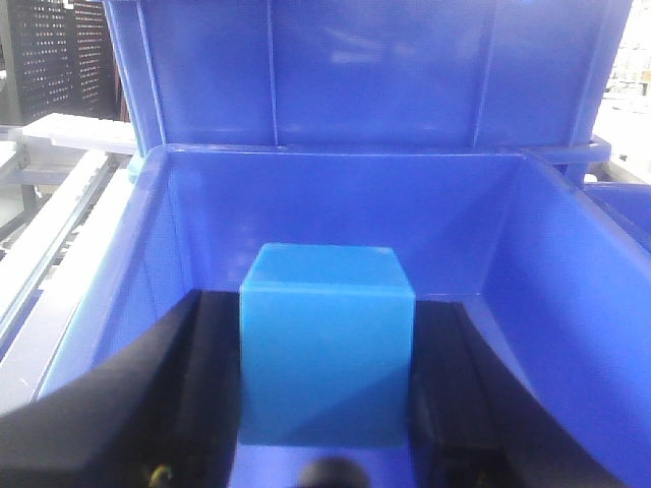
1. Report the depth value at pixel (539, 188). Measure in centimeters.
approximately 43.9 cm
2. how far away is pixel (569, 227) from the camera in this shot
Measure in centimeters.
approximately 39.6 cm
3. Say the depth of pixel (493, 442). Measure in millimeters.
approximately 70 mm
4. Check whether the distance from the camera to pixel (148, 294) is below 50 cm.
yep
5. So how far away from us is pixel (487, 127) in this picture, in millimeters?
approximately 491 mm
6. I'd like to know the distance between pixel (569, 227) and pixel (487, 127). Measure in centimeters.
approximately 13.8 cm
